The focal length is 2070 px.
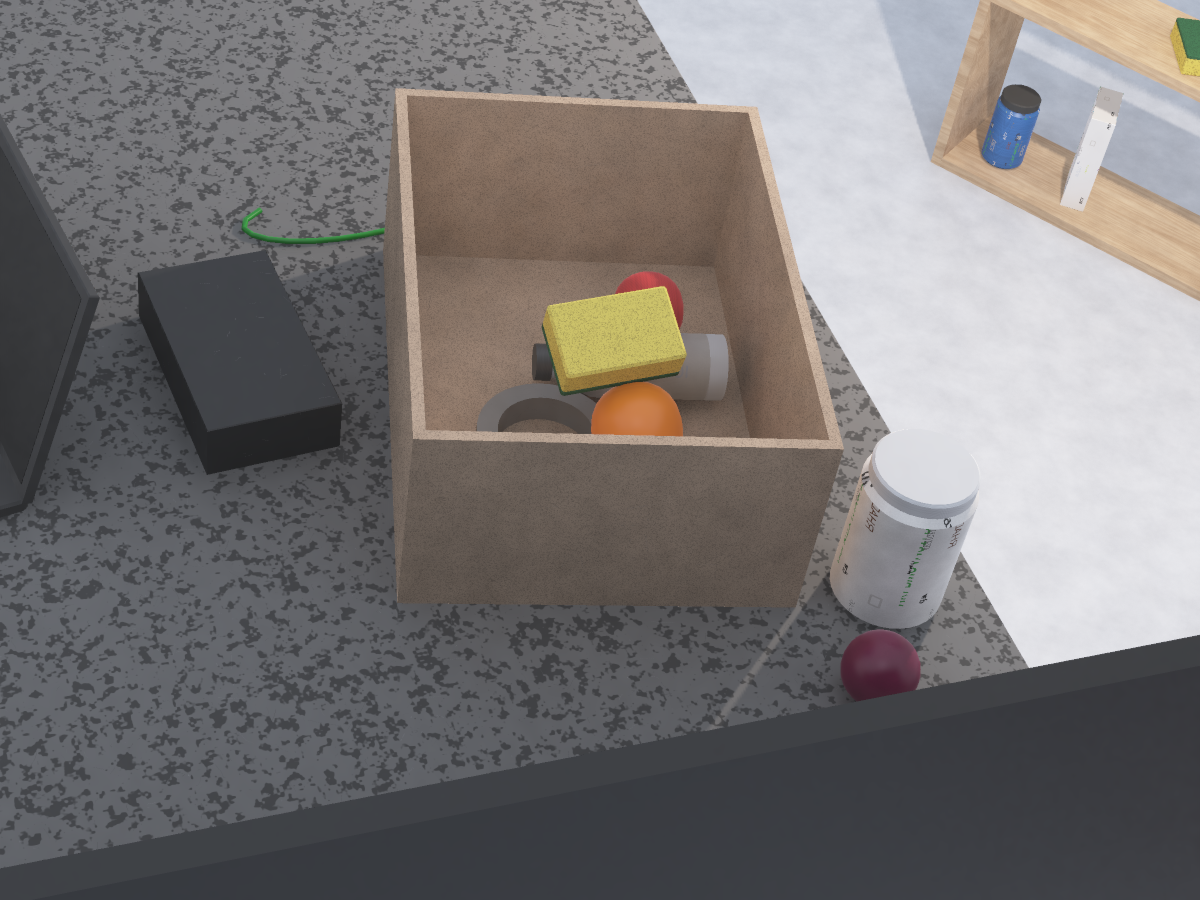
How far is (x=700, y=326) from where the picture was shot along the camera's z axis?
1.773m

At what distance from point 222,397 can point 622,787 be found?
64.7 centimetres

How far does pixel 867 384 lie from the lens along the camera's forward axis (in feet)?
9.740

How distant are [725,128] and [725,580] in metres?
0.411

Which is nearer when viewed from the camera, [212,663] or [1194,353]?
[212,663]

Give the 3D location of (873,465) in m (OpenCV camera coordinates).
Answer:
(0.196, 0.011, 1.488)

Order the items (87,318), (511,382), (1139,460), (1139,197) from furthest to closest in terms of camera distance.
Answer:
(1139,197), (1139,460), (511,382), (87,318)

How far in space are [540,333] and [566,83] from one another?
0.369 meters

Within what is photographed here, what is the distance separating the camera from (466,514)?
1.454 meters

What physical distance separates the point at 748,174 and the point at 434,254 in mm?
284

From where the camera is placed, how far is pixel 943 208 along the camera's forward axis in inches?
129.51

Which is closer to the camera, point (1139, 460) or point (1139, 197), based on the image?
point (1139, 460)

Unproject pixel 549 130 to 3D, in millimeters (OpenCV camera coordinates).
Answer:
(-42, -263, 1708)

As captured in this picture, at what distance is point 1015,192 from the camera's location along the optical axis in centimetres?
331.6

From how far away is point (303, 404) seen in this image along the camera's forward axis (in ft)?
5.178

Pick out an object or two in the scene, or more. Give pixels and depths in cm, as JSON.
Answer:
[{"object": "ball", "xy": [879, 665], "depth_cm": 146.5}, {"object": "sponge", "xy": [613, 340], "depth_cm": 155.6}]

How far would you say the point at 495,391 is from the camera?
1.682 m

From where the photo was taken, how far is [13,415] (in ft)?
5.008
